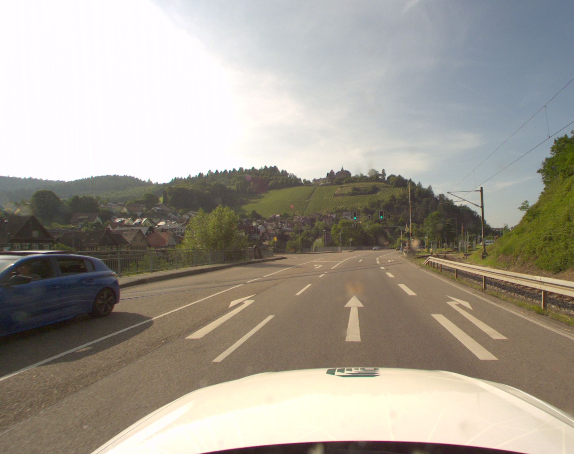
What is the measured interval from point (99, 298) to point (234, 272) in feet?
44.4

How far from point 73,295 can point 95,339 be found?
4.53 ft

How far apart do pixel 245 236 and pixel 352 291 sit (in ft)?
68.8

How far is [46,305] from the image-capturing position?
258 inches

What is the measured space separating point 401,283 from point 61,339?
11.0 m

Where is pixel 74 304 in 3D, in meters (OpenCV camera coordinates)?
(-4.01, 1.53, 7.14)

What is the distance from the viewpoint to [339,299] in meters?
9.32

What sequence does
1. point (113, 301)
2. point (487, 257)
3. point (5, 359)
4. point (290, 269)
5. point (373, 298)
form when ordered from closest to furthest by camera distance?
point (5, 359), point (113, 301), point (373, 298), point (290, 269), point (487, 257)

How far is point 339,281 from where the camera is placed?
14143mm

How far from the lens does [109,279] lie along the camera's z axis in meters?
8.13

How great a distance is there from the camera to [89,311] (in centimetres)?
752

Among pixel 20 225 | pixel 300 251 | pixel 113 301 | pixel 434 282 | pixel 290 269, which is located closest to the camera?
pixel 113 301

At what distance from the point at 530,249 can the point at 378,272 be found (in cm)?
1088

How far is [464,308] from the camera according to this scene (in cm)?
737

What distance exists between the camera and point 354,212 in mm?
49250

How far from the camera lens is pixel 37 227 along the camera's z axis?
81.2m

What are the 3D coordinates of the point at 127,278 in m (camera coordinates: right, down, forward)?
(-3.78, 1.28, 8.78)

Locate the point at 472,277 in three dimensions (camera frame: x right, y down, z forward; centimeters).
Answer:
(921, 246, 1441)

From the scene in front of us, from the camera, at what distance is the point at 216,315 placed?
24.9ft

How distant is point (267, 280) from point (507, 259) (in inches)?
791

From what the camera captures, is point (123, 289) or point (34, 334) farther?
point (123, 289)

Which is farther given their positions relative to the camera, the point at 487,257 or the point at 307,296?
the point at 487,257

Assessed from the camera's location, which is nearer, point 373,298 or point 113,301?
point 113,301
